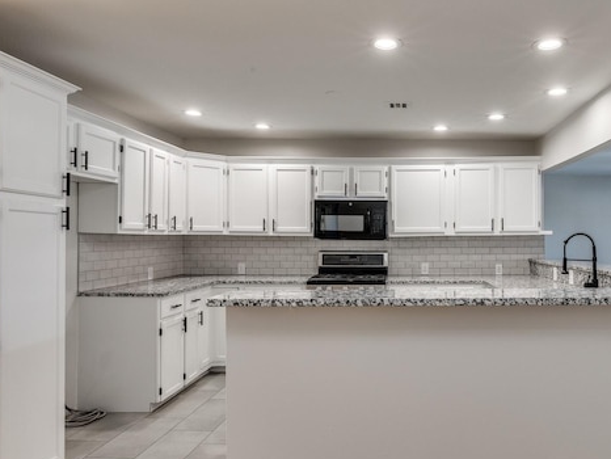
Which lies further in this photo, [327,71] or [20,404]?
[327,71]

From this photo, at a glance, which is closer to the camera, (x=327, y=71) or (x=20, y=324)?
(x=20, y=324)

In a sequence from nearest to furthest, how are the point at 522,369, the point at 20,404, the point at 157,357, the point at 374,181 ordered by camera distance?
the point at 522,369 < the point at 20,404 < the point at 157,357 < the point at 374,181

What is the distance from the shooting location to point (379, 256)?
17.2ft

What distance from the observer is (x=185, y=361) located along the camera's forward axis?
4.28m

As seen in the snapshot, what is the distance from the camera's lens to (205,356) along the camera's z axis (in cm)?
472

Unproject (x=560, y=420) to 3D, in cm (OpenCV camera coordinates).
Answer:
(112, 84, 193)

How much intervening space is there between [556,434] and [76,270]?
138 inches

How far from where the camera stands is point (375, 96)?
146 inches

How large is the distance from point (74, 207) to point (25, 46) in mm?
1231

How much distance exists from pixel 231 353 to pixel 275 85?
218 cm

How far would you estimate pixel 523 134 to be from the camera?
490 centimetres

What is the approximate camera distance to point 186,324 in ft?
14.2

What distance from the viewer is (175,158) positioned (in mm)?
4726

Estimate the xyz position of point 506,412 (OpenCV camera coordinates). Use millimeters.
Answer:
(886, 805, 1953)

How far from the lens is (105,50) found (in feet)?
9.87

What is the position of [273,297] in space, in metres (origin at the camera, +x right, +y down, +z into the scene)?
(-0.14, 0.30, 2.04)

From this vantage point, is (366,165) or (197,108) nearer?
(197,108)

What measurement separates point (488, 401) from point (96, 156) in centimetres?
308

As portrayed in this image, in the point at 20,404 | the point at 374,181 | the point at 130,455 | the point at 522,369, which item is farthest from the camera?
the point at 374,181

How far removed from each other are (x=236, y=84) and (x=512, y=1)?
202 cm

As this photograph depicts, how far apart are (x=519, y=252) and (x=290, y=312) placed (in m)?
4.02

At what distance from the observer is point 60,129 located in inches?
107
